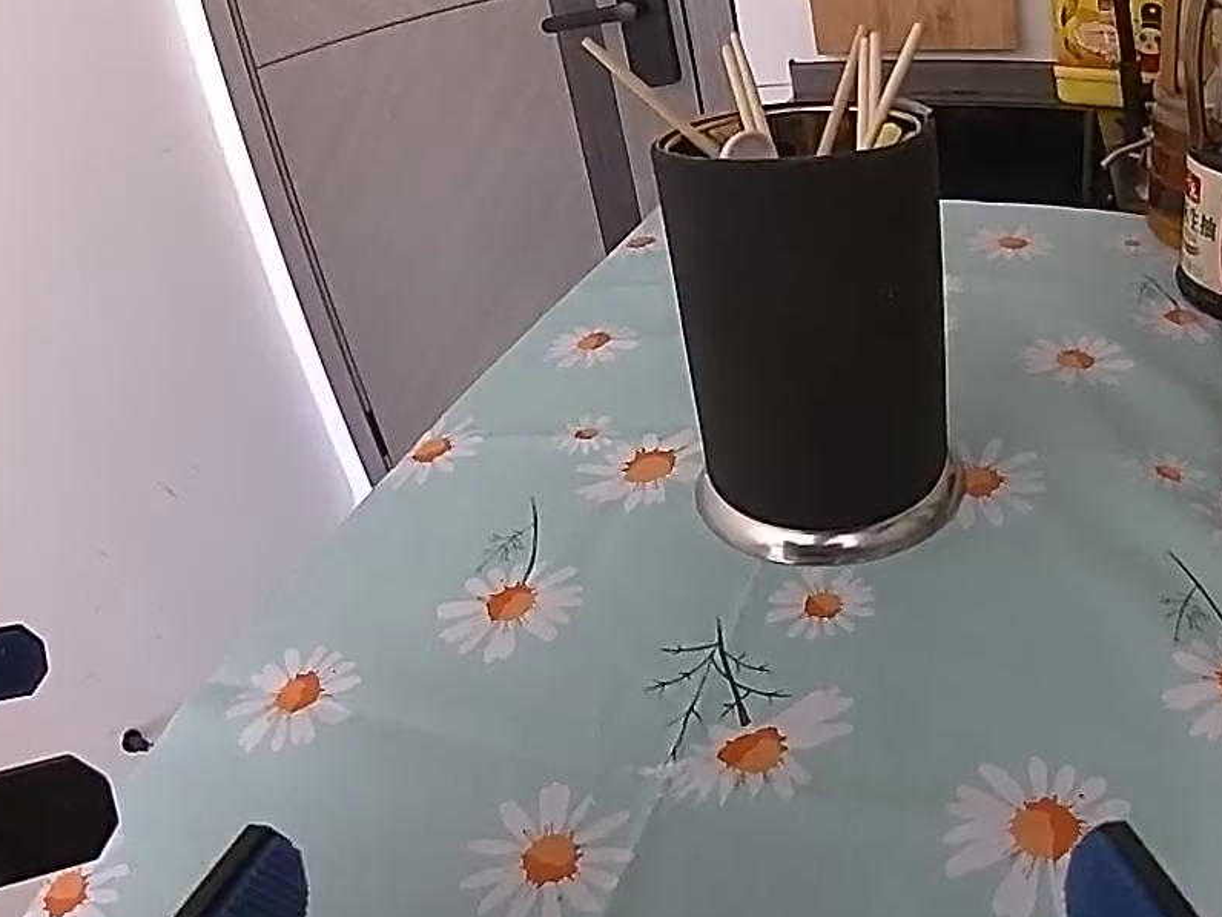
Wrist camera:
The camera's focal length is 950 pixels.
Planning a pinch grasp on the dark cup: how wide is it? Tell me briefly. Probably around 10.2 centimeters.
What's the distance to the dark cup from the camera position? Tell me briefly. Maybe 31.2 centimeters.
